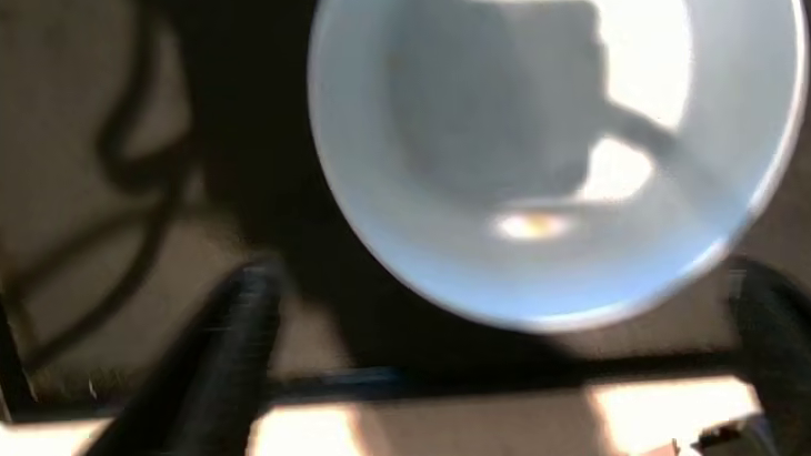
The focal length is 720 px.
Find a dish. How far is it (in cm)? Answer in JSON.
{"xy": [558, 111], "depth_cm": 22.2}
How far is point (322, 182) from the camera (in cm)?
22.5
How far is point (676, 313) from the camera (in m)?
0.253
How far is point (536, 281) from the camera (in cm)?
20.7
